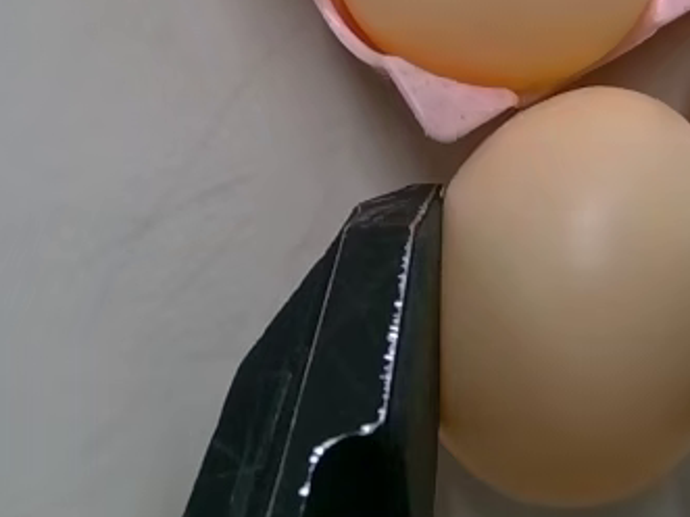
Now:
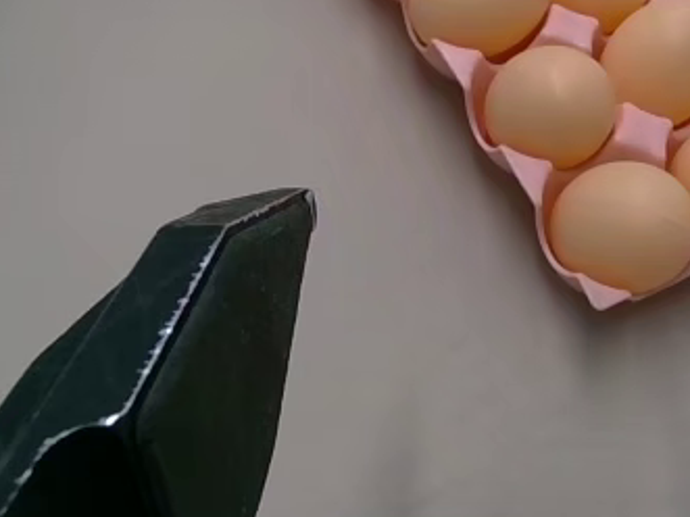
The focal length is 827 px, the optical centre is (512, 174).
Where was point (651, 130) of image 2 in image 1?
out of view
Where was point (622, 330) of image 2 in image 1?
hidden
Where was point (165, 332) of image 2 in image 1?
on the gripper
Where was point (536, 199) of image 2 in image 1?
out of view
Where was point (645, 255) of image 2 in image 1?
[549, 8]
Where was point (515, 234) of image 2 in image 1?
out of view
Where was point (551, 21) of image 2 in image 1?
out of view
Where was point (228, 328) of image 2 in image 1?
on the gripper
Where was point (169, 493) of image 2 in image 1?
on the gripper
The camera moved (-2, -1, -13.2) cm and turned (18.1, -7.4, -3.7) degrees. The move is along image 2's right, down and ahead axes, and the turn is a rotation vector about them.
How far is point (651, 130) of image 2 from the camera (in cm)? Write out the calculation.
Match in image 1: out of view, so can't triangulate
Depth by eye ≈ 26.1 cm
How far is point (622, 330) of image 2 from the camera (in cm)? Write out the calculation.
Match in image 1: hidden, so can't triangulate
Depth by eye ≈ 25.3 cm
